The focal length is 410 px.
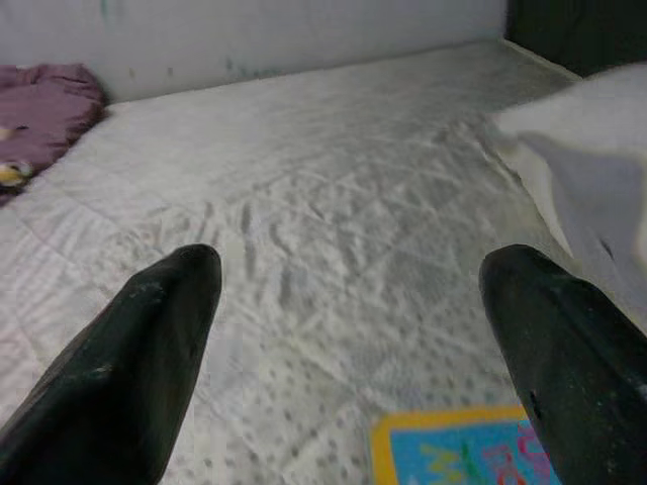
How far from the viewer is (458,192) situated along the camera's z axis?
24.34 inches

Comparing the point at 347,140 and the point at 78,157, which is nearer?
the point at 347,140

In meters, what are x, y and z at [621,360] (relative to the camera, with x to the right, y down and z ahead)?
(0.042, 0.017, 0.059)

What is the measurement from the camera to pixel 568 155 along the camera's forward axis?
0.465m

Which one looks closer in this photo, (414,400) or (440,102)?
(414,400)

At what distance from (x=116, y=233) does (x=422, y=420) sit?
0.558 metres

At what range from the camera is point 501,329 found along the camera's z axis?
0.093 meters

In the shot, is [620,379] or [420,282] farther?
[420,282]

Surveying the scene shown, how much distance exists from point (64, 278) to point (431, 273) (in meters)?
0.518

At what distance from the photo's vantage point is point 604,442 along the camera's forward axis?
61mm

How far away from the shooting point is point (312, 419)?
0.365m

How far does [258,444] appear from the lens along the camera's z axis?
35.4 centimetres

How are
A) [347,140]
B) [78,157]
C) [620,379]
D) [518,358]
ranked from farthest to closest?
[78,157] → [347,140] → [518,358] → [620,379]

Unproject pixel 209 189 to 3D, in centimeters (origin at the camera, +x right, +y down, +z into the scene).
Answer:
(-21.2, -9.5, 74.2)

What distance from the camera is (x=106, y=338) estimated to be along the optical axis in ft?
0.204

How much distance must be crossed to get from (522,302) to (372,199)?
0.560 metres

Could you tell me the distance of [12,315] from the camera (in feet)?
1.803

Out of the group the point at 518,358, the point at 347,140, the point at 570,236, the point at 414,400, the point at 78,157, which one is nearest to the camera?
the point at 518,358

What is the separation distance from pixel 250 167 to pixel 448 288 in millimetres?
472

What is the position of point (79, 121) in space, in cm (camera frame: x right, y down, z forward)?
(-67.2, -32.6, 111.1)

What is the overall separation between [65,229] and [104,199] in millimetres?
96

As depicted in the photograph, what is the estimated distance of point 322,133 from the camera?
0.864 meters

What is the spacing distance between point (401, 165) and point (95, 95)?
103.4cm
